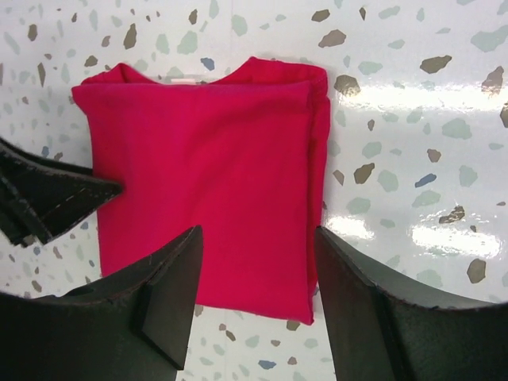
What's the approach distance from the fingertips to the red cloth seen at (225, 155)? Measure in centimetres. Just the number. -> 11.8
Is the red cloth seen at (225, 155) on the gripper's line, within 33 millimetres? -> no
